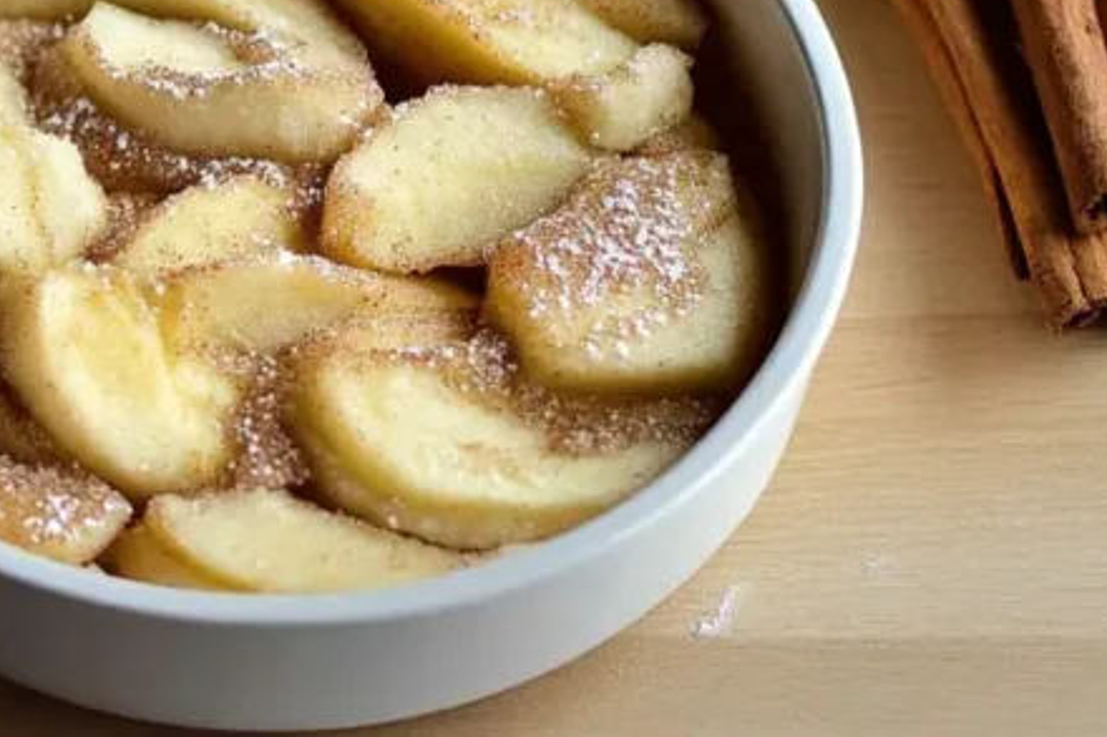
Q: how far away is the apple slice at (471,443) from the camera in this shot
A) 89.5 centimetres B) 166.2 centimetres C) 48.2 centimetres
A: C
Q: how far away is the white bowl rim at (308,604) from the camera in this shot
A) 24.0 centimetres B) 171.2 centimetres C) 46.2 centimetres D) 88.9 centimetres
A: C
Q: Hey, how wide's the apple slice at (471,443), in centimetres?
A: 2.2 centimetres
